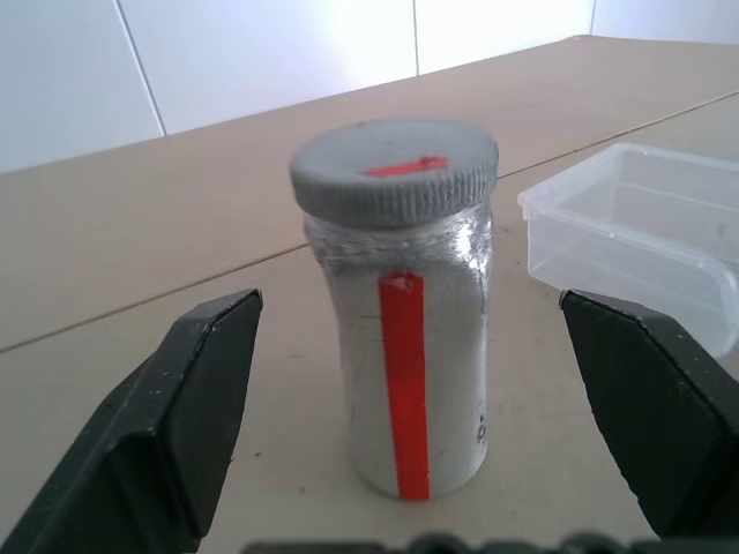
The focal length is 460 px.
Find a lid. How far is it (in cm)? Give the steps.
Location: (386, 172)
Edge pixels: (291, 176), (495, 169)
Span in the image = √((495 - 291)² + (176 - 169)²) = 204 px
Real span ≈ 4.7 cm
Depth = focal length · real span / span in the image = 460 · 4.7 / 204 = 10.6 cm
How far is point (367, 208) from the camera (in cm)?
9.7
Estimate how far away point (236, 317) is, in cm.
8.5
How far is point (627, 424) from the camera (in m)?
0.077
